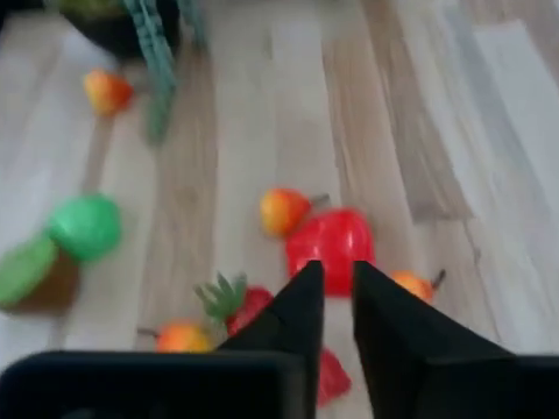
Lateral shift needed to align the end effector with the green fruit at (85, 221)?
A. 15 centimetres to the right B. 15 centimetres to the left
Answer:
B
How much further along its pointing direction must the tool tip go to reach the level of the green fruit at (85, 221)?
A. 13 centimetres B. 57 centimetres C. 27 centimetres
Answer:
A
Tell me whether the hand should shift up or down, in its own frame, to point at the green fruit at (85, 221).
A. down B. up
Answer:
A
